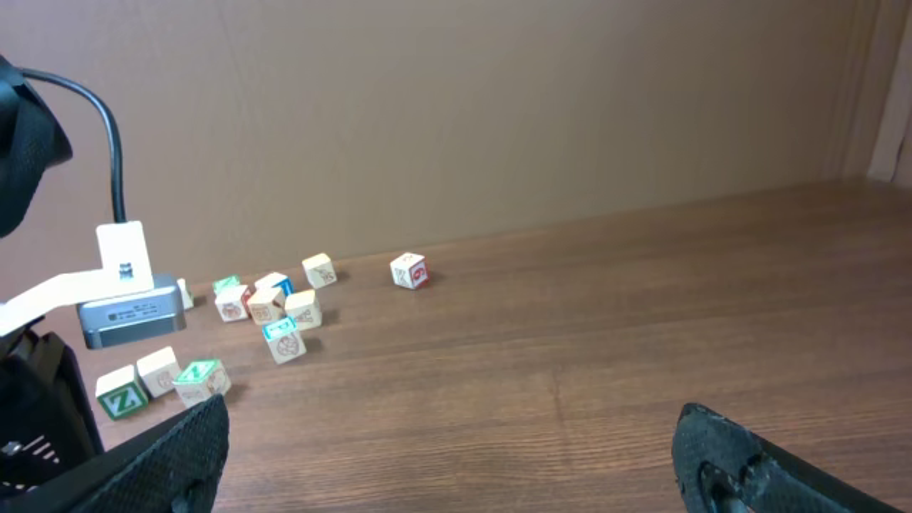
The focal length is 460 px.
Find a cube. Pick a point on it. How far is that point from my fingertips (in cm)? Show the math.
Where the fingertips would meet: at (450, 425), depth ≈ 9.5 cm
Cube: at (121, 398), depth ≈ 40.6 cm
Ahead = object depth − fingertip depth = 40.6 − 9.5 = 31.1 cm
Right of the fingertips ≈ -29.2 cm
Down from the fingertips ≈ 9.2 cm
Distance = √(ahead² + right² + down²) = √(31.1² + (-29.2)² + 9.2²) = 43.6 cm
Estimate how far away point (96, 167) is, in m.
0.584
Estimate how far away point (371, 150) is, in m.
0.583
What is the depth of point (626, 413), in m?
0.321
